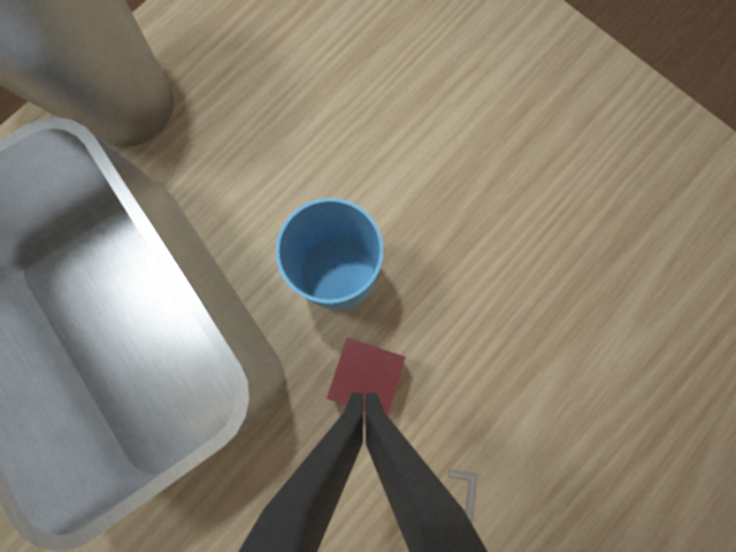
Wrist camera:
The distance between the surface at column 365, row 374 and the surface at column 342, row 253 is 3.0 inches.
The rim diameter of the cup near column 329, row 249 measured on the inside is 1.8 inches.
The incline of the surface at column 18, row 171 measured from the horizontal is 90 degrees.
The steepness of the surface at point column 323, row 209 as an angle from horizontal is 90 degrees.
